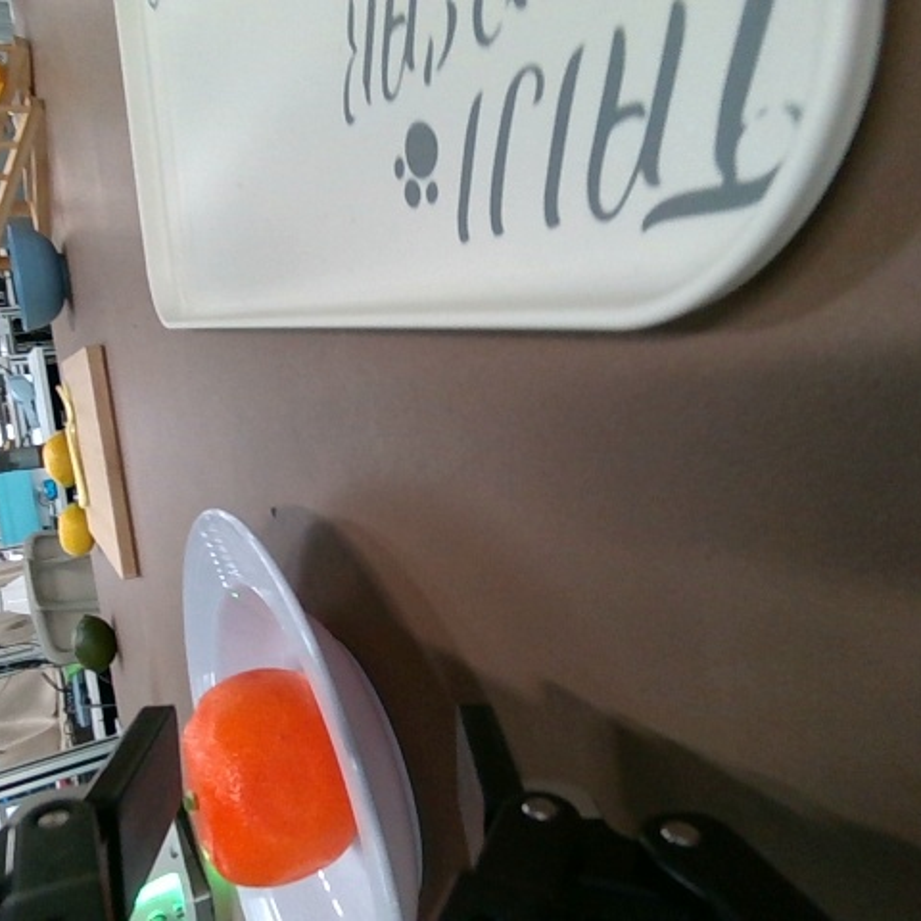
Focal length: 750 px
Query: Does shifting the gripper rightward move it away from the orange seen at [273, 810]?
Result: yep
Query: Give the horizontal direction the plate seen at [248, 622] has to move in to be centred in the image.
Result: right
Query: To head to the orange seen at [273, 810], should the plate seen at [248, 622] move down or up in the image?
Result: down
